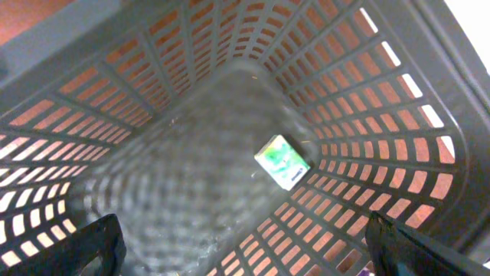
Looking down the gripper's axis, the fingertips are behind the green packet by 0.257 m.
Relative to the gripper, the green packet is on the right.
